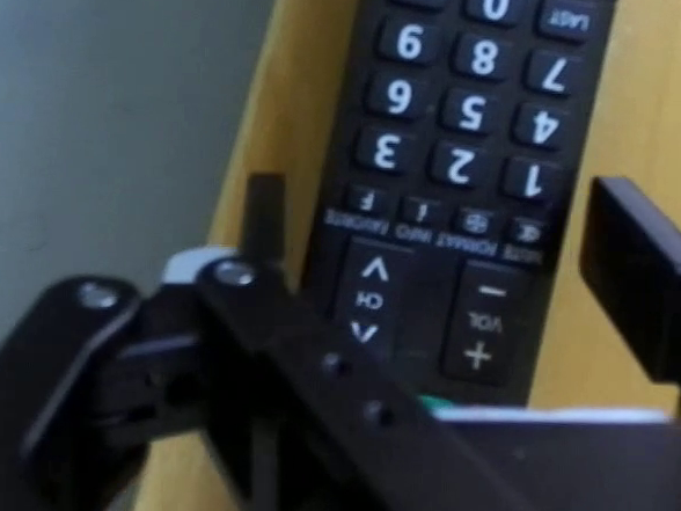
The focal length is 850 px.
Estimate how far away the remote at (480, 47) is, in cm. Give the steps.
Actual size ≈ 4.9 cm
Opposite edges: (355, 19), (600, 74)
Size in the image = sqrt((600 - 355)^2 + (74 - 19)^2) = 251 px
Depth = focal length * actual size / size in the image = 850 * 4.9 / 251 = 16.6 cm
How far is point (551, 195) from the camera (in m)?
0.166
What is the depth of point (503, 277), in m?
0.165
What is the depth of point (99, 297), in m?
0.114
